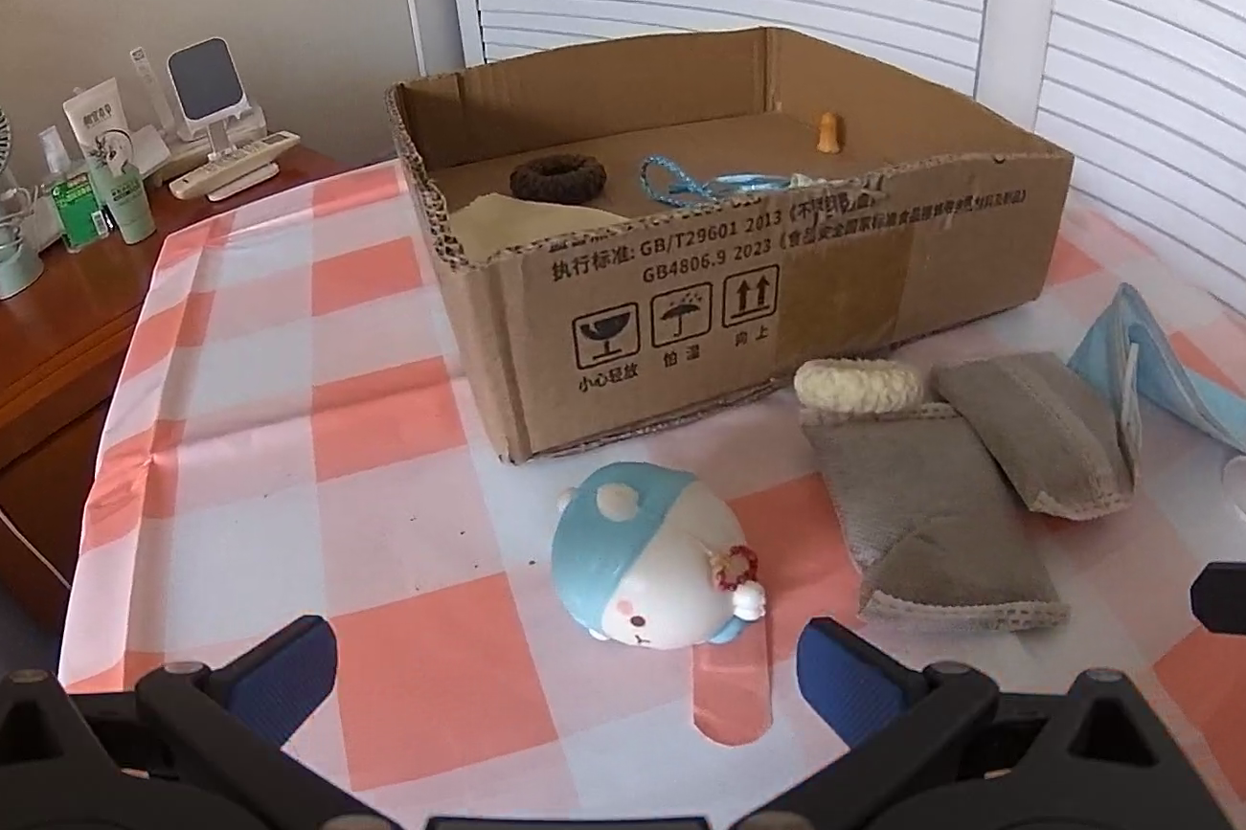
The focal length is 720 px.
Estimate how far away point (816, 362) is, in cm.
22.4
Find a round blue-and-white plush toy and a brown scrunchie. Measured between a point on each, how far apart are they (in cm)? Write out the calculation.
Round blue-and-white plush toy: at (651, 556), depth ≈ 15.4 cm
Brown scrunchie: at (561, 176), depth ≈ 32.0 cm
Gap in the image plane ≈ 15.3 cm
Depth gap = 32.0 − 15.4 = 16.6 cm
Straight-line distance = √(gap in the image plane² + depth gap²) = √(15.3² + 16.6²) = 22.6 cm
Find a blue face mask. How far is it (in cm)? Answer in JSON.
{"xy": [1125, 336], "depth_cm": 19.3}
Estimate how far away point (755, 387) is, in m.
0.237
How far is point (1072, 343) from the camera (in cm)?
24.6
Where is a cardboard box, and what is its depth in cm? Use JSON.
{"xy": [672, 314], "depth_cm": 20.4}
